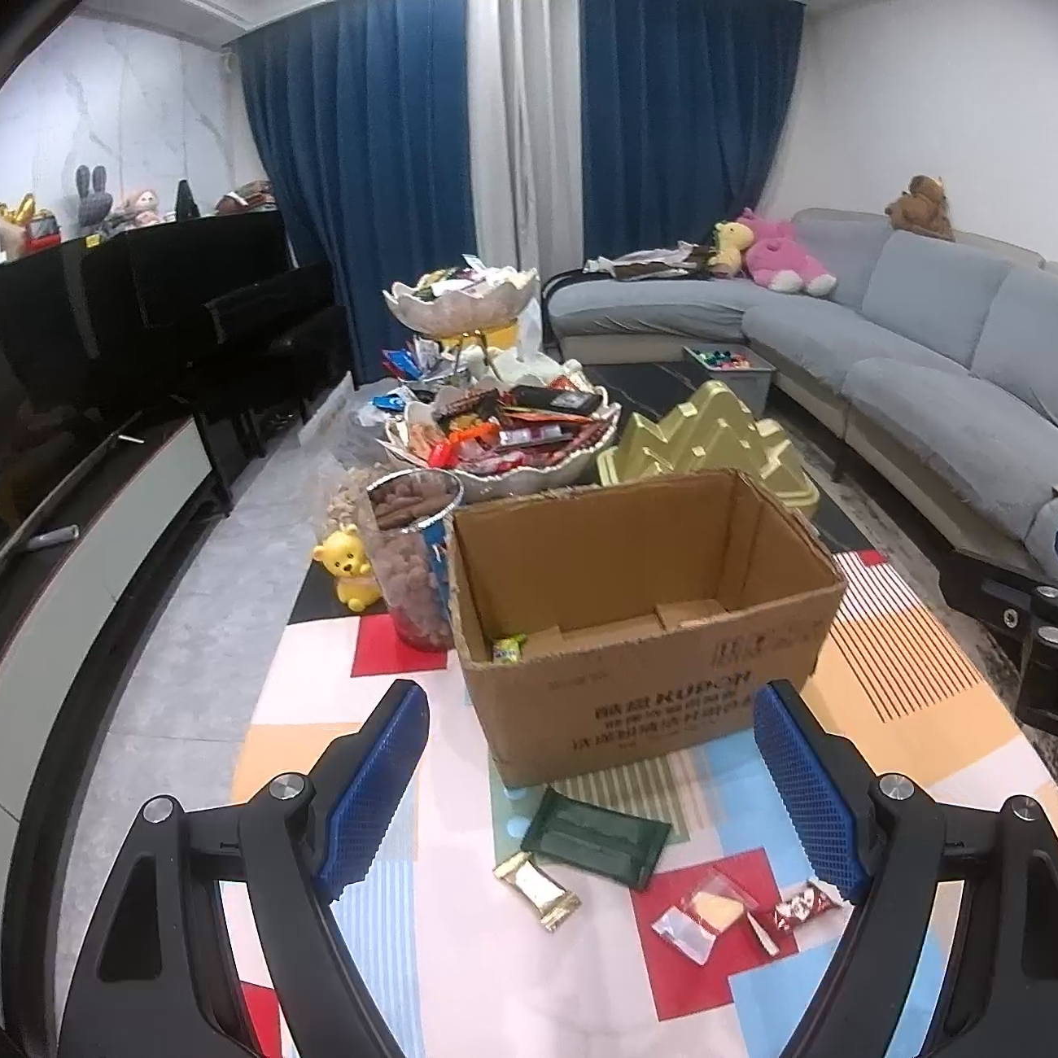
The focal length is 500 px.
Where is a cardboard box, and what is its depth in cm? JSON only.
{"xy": [662, 596], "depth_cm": 45.3}
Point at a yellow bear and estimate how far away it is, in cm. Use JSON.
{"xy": [341, 553], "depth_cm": 45.6}
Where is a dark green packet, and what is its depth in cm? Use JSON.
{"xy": [621, 846], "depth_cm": 29.2}
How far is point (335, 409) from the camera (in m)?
0.535
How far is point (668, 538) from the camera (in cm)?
41.2
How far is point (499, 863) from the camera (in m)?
0.291
